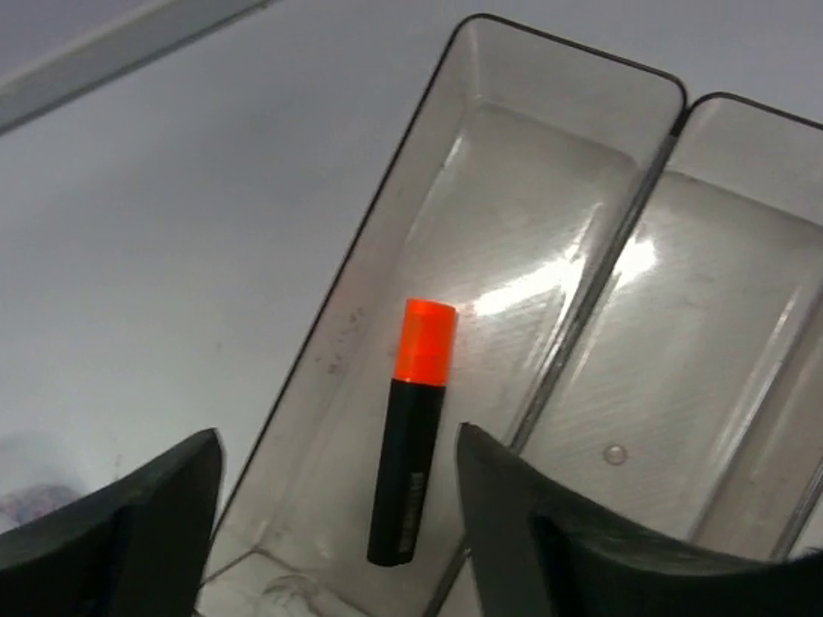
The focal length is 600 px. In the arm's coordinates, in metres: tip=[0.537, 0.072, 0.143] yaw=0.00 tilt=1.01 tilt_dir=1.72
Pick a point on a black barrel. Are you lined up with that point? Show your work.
Black barrel: pixel (413, 434)
Spot straight below the gripper: (401, 438)
Offset right in the picture ~ 0.004 m
Offset up in the picture ~ 0.002 m
Picture right, in the arm's axes = (cos(yaw), sin(yaw)) = (cos(0.00), sin(0.00)) = (1.000, 0.000)
Picture up, in the arm's axes = (-sin(yaw), cos(yaw)) = (0.000, 1.000)
Move = offset right * picture right + offset up * picture up = 0.004 * (1.000, 0.000) + 0.002 * (0.000, 1.000) = (0.004, 0.002) m
New position = tip + move = (0.537, 0.072) + (0.004, 0.002) = (0.541, 0.074) m
Length of the move = sqrt(0.004**2 + 0.002**2) = 0.004 m
Lined up (within 0.02 m)? 0.004 < 0.02, so yes
